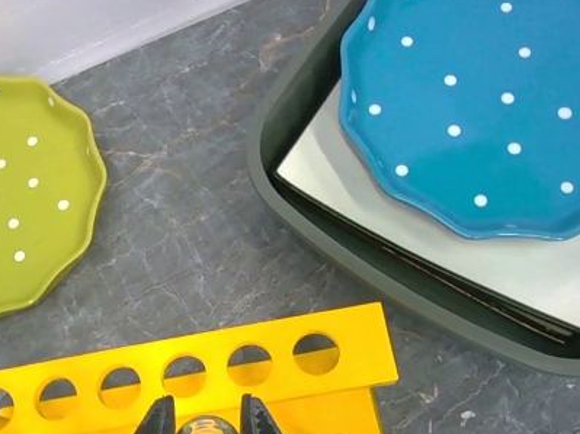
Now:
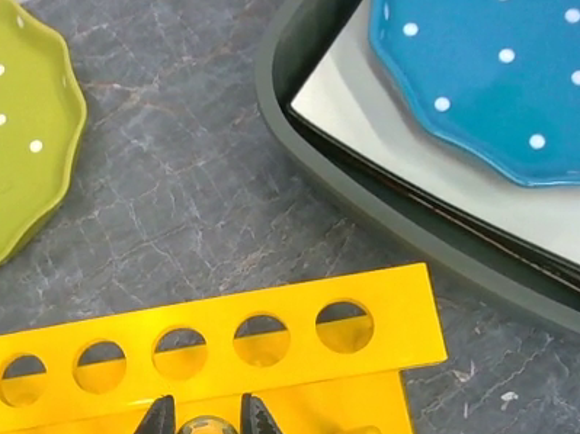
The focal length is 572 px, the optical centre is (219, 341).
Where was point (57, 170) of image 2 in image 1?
[81, 225]
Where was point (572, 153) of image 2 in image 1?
[509, 210]
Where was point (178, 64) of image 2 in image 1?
[183, 134]
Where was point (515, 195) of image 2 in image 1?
[463, 245]
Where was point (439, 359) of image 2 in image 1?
[393, 379]
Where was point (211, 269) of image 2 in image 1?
[212, 307]
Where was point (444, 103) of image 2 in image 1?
[403, 170]
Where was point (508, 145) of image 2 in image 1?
[456, 204]
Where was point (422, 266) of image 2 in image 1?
[378, 304]
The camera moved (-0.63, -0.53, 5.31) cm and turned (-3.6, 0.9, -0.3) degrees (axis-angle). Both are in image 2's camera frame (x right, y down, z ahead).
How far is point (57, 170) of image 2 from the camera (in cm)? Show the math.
In image 1: (81, 225)
Lens distortion: small
With the camera's turn undone = (81, 225) rotated by (3.6, -0.9, 0.3) degrees = (70, 186)
Shift in y = 186 − 170 = 16 px
Pixels from centre = 186 − 341 = -155 px
Depth = (focal length × move down − pixels from centre × move ahead) / shift = (572 × (-0.53) − (-155) × 5.31) / 16 = (-303.16 − (-823.05)) / 16 = 519.89 / 16 = 32.5 cm
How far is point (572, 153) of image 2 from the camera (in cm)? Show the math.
In image 1: (509, 210)
Lens distortion: small
With the camera's turn undone = (509, 210) rotated by (3.6, -0.9, 0.3) degrees = (503, 174)
Shift in x = 503 − 572 = -69 px
Pixels from centre = 503 − 219 = 284 px
Depth = (focal length × move right − pixels from centre × move ahead) / shift = (572 × (-0.63) − 284 × 5.31) / (-69) = (-360.36 − 1508.04) / (-69) = -1868.4 / (-69) = 27.1 cm
